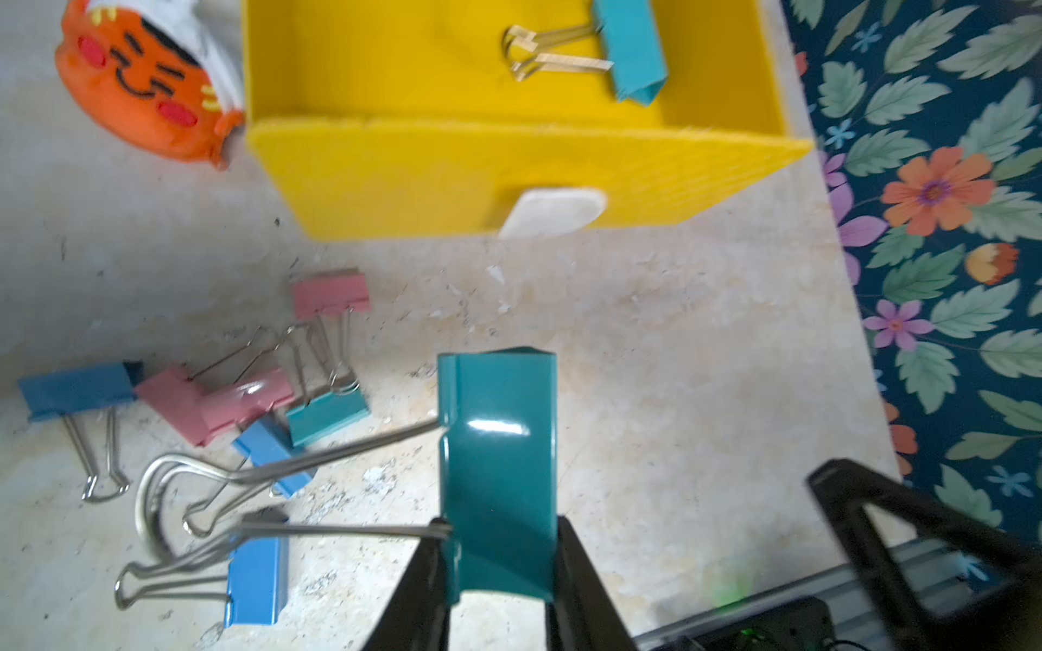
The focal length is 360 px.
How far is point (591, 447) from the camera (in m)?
0.319
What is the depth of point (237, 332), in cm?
26.3
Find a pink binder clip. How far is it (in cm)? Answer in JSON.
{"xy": [197, 412], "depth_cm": 23.5}
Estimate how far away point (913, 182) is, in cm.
43.6
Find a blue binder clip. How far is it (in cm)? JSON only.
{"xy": [99, 383], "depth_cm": 22.5}
